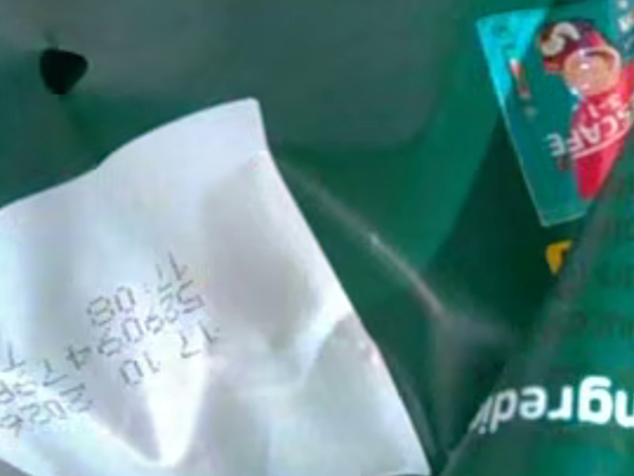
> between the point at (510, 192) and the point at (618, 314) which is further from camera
The point at (510, 192)
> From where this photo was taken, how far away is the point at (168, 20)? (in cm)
15.2 centimeters
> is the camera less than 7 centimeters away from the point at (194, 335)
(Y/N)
N
